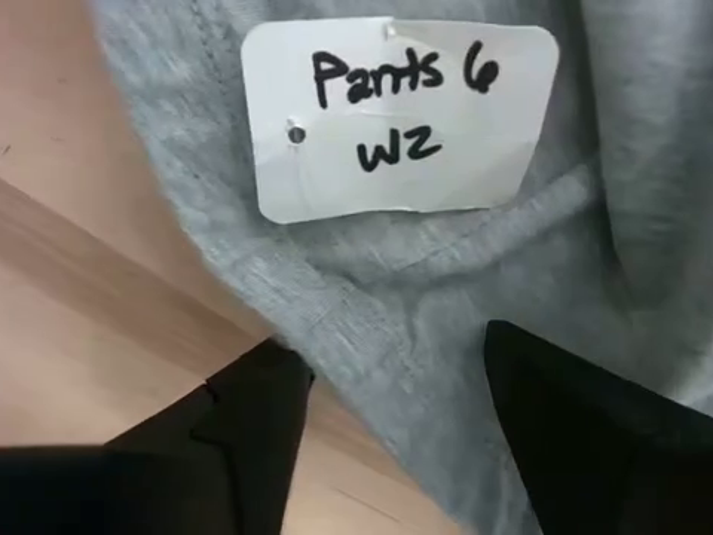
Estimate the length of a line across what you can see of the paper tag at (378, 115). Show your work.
True span ≈ 5.7 cm
Edges: (250, 125), (548, 102)
Span in the image = √((548 − 250)² + (125 − 102)²) = 299 px
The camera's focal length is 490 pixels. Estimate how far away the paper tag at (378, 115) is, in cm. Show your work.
Distance = focal length × true span ÷ span in the image = 490 × 5.7 ÷ 299 = 9.3 cm
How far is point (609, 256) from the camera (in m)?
0.108
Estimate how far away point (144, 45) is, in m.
0.091
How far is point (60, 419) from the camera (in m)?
0.122
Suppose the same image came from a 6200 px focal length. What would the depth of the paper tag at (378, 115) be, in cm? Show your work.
Distance = focal length × true span ÷ span in the image = 6200 × 5.7 ÷ 299 = 118.2 cm
